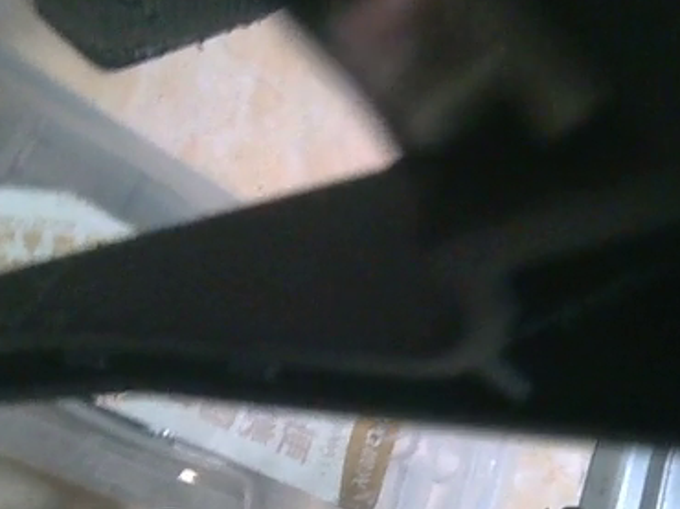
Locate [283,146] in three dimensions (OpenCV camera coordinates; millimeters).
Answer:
(-10, -19, 131)

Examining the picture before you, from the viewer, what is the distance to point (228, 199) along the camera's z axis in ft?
0.401

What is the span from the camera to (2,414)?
9.4 cm

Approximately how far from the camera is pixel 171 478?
0.105 meters

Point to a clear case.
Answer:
[320, 473]

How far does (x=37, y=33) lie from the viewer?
109 mm

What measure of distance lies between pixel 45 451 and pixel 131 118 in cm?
5.2

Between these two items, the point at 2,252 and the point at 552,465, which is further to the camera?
the point at 552,465

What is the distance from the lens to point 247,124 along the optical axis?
0.418 ft

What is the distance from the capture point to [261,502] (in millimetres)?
113

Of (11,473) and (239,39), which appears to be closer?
(11,473)

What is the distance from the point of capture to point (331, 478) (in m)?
0.120

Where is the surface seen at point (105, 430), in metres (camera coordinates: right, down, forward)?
(-0.033, 0.025, 0.101)

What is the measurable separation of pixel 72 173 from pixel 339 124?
0.052 metres

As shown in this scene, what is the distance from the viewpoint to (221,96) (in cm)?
12.5

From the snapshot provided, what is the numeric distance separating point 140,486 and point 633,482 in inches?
4.97
